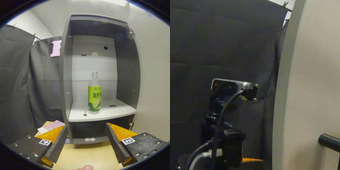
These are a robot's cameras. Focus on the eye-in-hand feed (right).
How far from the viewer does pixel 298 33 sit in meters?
0.106

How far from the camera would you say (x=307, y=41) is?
0.109 metres

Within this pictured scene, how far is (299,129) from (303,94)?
0.025 meters

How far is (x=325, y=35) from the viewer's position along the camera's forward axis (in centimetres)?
11.5

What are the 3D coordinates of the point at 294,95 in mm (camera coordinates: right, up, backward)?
(24, -7, -105)

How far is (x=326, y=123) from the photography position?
116 mm

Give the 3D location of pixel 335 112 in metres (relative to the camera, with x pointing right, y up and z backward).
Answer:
(0.059, -0.023, -0.120)

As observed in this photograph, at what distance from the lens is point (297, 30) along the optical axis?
0.106 metres

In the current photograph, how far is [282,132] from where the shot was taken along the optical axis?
0.103 m

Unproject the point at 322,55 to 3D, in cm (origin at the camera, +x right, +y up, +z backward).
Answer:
(4.4, 2.3, -11.5)

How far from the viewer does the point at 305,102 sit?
109 mm

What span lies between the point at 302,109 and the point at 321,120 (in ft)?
0.063

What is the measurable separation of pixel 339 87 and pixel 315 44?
0.042m

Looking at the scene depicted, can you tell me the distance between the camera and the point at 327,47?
11.6 centimetres

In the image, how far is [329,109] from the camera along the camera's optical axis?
118 millimetres

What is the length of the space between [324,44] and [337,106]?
0.054 m
